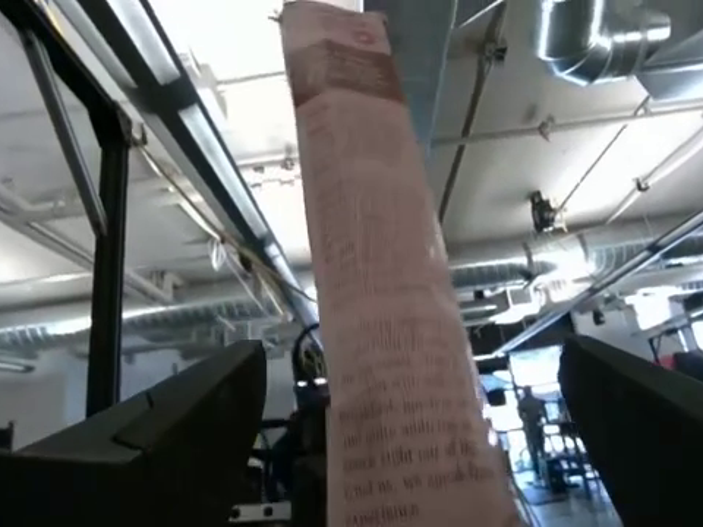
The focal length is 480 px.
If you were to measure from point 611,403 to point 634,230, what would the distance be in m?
5.281

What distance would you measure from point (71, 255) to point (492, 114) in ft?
10.695

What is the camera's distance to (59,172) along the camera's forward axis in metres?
3.064

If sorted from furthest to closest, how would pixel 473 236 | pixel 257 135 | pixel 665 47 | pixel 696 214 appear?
1. pixel 473 236
2. pixel 696 214
3. pixel 257 135
4. pixel 665 47

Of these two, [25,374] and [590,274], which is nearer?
[25,374]

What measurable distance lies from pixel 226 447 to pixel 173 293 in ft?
15.075

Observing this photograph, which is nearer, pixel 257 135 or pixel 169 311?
pixel 257 135

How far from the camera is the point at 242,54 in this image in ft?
7.395

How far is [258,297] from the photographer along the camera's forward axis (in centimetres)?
452.4

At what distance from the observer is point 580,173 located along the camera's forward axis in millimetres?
3752

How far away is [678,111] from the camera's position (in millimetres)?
3072

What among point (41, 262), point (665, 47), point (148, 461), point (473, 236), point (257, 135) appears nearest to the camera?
point (148, 461)

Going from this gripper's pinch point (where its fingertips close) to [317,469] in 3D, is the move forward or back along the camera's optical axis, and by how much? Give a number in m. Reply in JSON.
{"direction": "forward", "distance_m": 0.189}

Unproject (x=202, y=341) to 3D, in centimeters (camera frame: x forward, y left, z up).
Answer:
(466.0, 142.7, -75.8)

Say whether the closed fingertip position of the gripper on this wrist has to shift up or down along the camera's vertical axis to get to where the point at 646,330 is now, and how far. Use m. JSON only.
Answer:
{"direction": "down", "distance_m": 0.674}

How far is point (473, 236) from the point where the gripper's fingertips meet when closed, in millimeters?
4773

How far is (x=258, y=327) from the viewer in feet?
15.705

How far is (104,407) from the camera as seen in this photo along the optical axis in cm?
64.9

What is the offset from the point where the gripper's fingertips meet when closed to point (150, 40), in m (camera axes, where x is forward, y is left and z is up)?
(1.089, 0.511, 0.571)

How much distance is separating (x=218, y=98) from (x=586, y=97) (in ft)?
7.202

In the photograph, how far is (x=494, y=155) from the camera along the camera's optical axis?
3401 mm

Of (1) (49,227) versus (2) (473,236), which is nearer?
(1) (49,227)

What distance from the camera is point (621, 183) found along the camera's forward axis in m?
3.962

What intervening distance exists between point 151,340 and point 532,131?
3.727 metres

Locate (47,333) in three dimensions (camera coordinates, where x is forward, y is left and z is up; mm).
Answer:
(4495, 2799, -644)

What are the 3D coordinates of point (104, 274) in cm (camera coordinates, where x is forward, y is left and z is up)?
(73.0, 36.9, -1.7)

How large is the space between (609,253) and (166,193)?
411.3 centimetres
